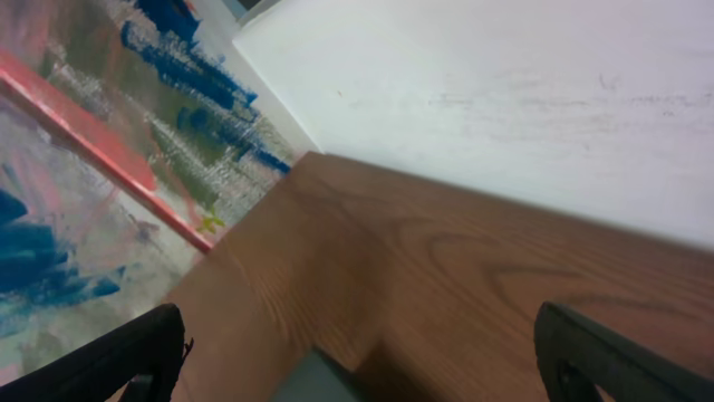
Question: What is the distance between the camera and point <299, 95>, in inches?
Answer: Point <299, 95> sits about 35.1 inches away.

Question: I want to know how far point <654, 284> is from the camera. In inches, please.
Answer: It's roughly 13.1 inches from the lens.

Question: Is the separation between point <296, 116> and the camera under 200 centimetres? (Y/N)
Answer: Y

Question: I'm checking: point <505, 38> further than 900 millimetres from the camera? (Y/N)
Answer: N

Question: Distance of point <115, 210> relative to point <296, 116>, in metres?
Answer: roughly 0.521 metres

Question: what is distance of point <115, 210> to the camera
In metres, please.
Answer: It's 0.881 metres away.

